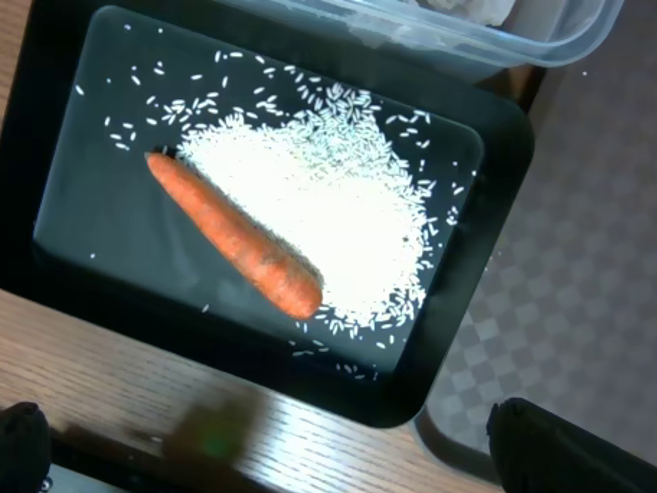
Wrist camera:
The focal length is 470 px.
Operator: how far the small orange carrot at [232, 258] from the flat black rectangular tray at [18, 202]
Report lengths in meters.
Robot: 0.14 m.
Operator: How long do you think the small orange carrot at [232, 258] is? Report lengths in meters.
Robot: 0.13 m.
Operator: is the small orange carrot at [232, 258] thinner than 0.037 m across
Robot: Yes.
